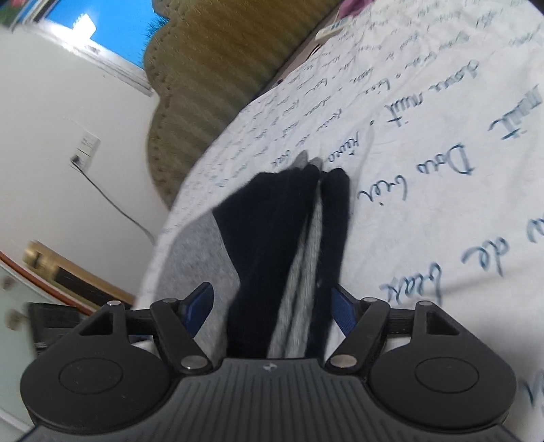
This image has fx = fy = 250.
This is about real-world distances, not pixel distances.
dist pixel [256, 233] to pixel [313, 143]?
Looks like 13.0 cm.

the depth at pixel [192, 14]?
78.9 cm, roughly.

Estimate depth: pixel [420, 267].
10.6 cm or so.

